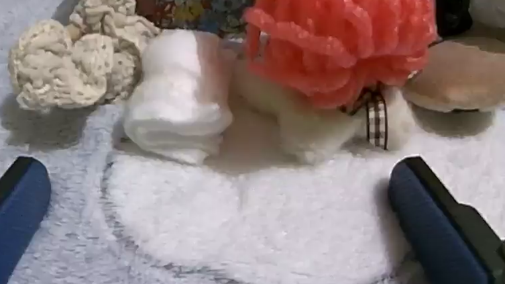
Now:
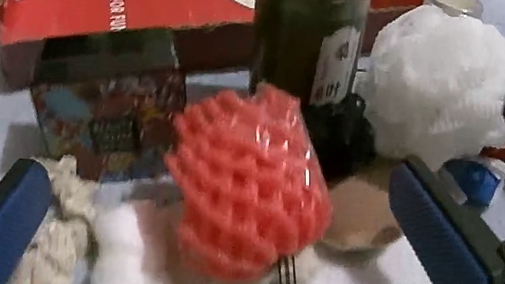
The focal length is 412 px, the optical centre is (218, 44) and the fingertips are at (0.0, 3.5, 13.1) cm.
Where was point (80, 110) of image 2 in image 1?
out of view
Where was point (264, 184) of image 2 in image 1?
out of view
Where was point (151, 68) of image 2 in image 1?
out of view
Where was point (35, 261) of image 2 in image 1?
[59, 68]
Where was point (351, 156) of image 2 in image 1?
[444, 14]
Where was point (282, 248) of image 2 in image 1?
[379, 32]
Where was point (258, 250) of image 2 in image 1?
[350, 16]
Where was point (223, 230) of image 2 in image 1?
out of view
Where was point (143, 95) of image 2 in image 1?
out of view
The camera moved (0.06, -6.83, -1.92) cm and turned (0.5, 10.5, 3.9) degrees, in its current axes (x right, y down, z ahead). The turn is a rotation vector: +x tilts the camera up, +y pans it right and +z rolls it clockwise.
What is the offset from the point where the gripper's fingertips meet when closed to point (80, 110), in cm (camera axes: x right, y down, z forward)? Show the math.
Same point in image 1: out of view, so can't triangulate
Depth ~ 17.3 cm
Right of the camera ~ -6.1 cm
Down from the camera ~ 2.9 cm
From the fingertips = (right, down, depth) - fingertips = (-6.1, 2.9, 17.3) - (0.0, 3.5, 13.1) = (-6.1, -0.6, 4.2) cm
Between the fingers? no
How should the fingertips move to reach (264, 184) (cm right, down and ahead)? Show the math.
Same point in image 1: out of view, so can't triangulate
Depth ~ 12.6 cm
Right of the camera ~ 1.5 cm
Down from the camera ~ 4.5 cm
From the fingertips = (right, down, depth) - fingertips = (1.5, 4.5, 12.6) - (0.0, 3.5, 13.1) = (1.5, 1.0, -0.5) cm
Between the fingers? yes
